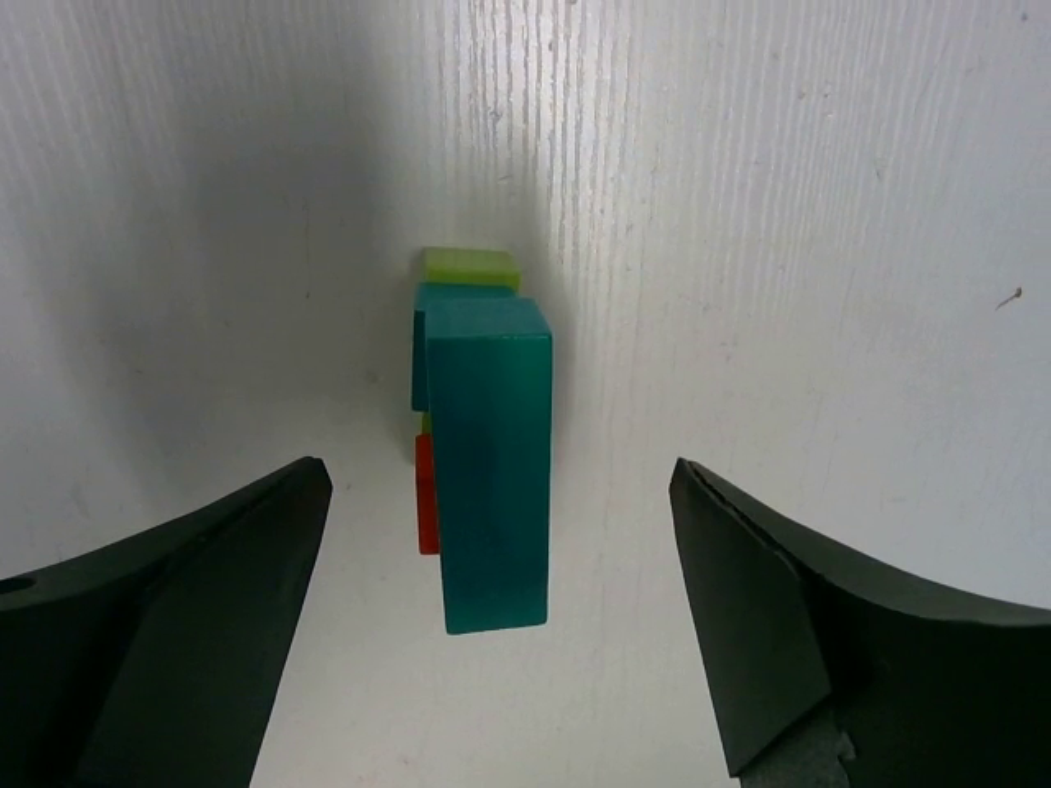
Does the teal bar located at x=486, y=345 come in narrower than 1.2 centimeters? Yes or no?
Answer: no
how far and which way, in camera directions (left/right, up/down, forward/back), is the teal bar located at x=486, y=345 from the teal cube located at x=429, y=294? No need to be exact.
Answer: 2 centimeters right; 2 centimeters down; 3 centimeters back
